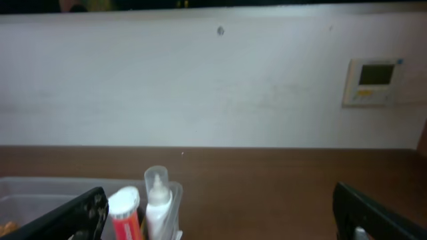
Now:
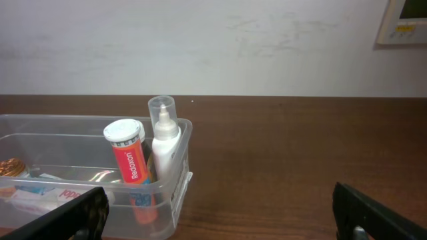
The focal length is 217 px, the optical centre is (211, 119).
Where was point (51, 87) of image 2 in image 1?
[46, 138]
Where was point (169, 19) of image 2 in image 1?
[163, 80]
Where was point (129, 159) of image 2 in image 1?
[127, 230]
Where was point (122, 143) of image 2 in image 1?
[121, 216]
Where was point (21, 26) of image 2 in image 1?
[25, 84]
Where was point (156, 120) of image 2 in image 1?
[150, 186]
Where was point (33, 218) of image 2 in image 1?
out of view
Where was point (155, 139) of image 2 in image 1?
[149, 205]
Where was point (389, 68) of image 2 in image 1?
[356, 123]
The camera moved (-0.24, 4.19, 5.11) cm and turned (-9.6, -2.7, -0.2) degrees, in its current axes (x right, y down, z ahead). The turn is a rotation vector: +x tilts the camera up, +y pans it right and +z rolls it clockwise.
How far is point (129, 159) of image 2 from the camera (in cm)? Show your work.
Match in image 1: (127, 230)
Lens distortion: small
Corrected for the turn = (127, 230) rotated by (9.6, 2.7, 0.2) degrees = (143, 186)
Disparity in y = 186 - 159 = 27 px
Pixels from centre = 186 - 119 = 67 px
Depth = (focal length · move down - pixels from centre · move ahead) / disparity = (217 · 4.19 - 67 · 5.11) / 27 = (909.23 - 342.37) / 27 = 566.86 / 27 = 21.0 cm
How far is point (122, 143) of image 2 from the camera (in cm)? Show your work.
Match in image 1: (121, 216)
Lens distortion: small
Corrected for the turn = (121, 216) rotated by (9.6, 2.7, 0.2) degrees = (137, 174)
Disparity in y = 174 - 143 = 31 px
Pixels from centre = 174 - 119 = 55 px
Depth = (focal length · move down - pixels from centre · move ahead) / disparity = (217 · 4.19 - 55 · 5.11) / 31 = (909.23 - 281.05) / 31 = 628.18 / 31 = 20.3 cm
